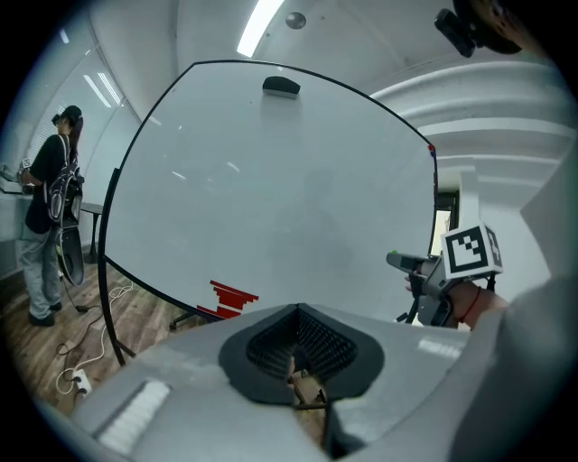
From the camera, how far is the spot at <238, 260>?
32.4 centimetres.
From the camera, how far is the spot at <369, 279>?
37.0 centimetres.
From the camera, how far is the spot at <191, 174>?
30.2 centimetres.
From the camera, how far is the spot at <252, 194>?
32.4 centimetres.
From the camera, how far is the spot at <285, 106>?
32.9 centimetres.
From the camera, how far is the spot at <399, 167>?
38.1 centimetres.
